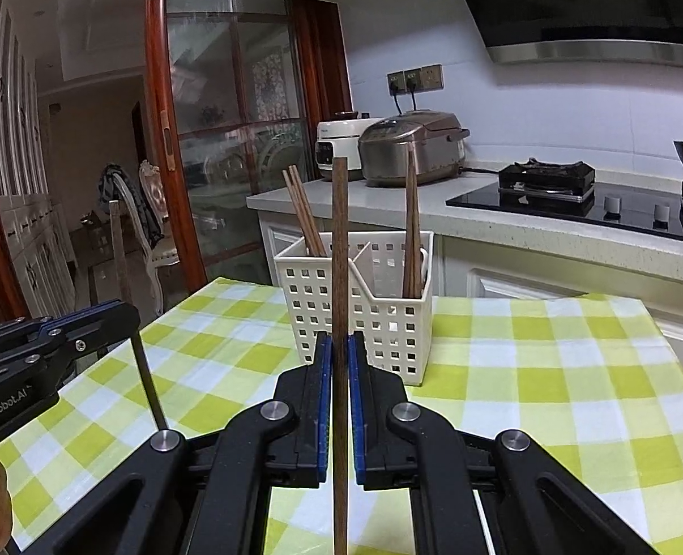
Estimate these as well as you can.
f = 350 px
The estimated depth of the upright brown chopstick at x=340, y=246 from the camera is 12.4 centimetres.
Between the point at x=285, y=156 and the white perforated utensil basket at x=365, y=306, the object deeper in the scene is the point at x=285, y=156.
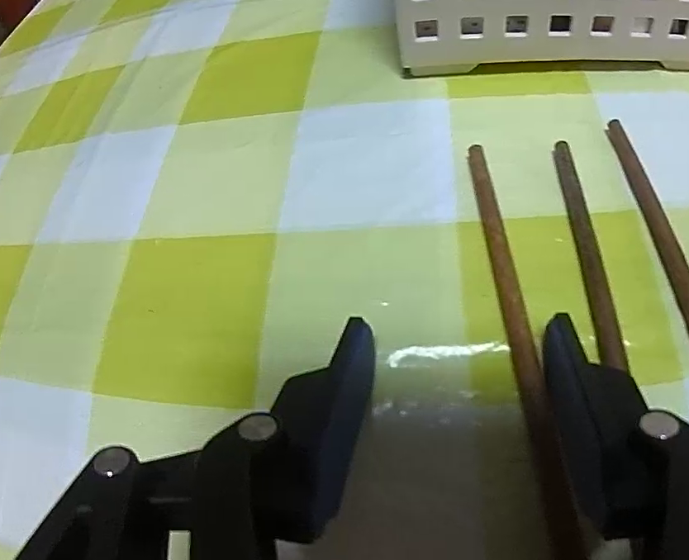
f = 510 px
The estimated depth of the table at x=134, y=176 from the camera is 19.3 centimetres.
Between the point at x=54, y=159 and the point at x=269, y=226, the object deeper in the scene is the point at x=54, y=159.
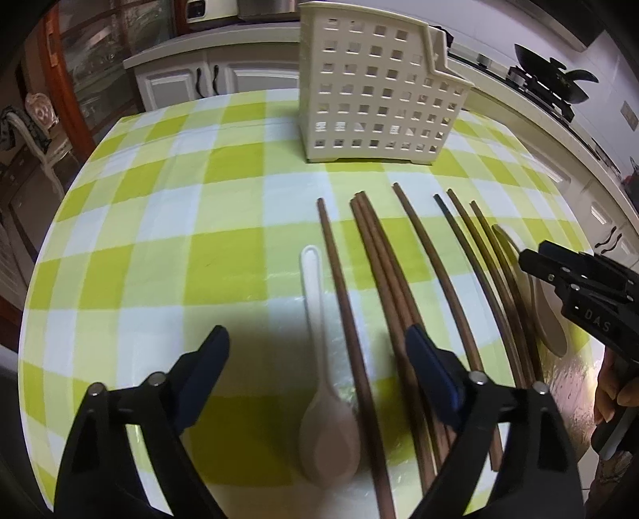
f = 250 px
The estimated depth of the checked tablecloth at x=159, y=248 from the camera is 16.3 centimetres.
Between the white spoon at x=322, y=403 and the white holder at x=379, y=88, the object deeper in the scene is the white holder.
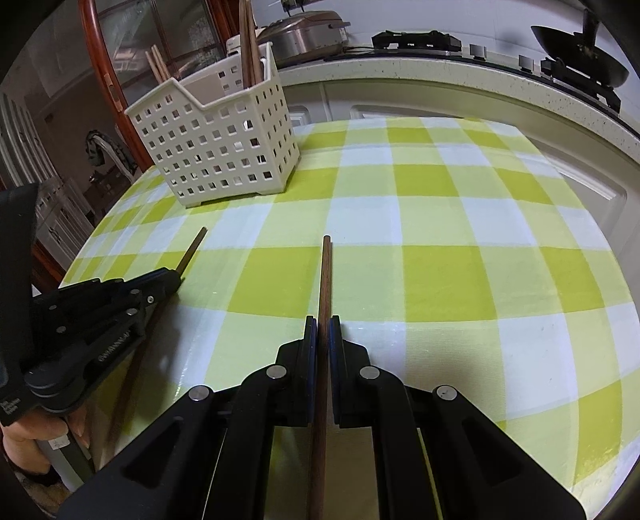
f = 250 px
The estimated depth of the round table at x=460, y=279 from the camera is 13.6 centimetres.
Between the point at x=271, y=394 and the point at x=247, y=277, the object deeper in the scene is the point at x=247, y=277.
